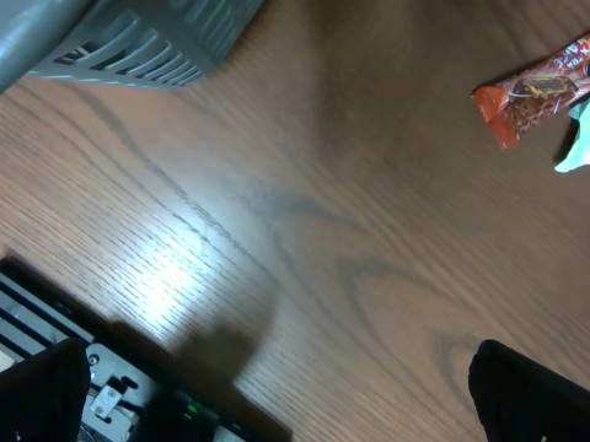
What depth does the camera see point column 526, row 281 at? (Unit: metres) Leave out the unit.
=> 0.349
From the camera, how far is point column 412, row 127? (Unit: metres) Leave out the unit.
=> 0.324
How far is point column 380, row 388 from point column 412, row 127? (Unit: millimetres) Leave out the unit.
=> 231
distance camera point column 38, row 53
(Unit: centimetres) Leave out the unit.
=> 7.9
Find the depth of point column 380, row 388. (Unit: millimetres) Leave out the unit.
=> 362
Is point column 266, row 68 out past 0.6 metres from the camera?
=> no
